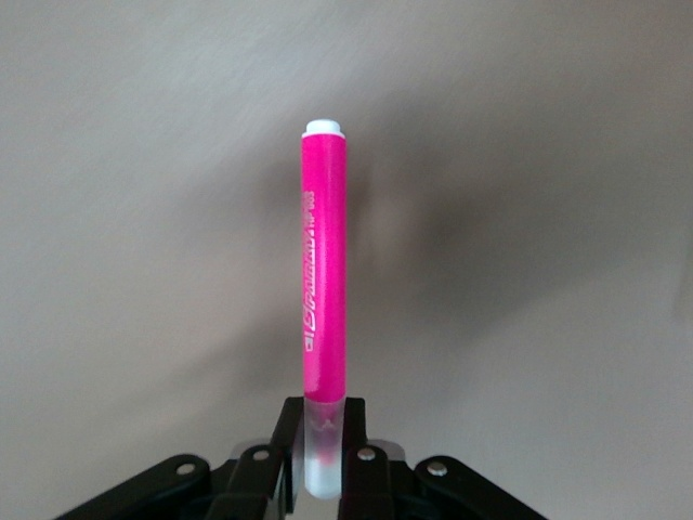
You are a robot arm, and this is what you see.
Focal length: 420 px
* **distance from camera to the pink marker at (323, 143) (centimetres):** 13
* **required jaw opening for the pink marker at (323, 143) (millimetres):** 14
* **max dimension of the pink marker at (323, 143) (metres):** 0.13
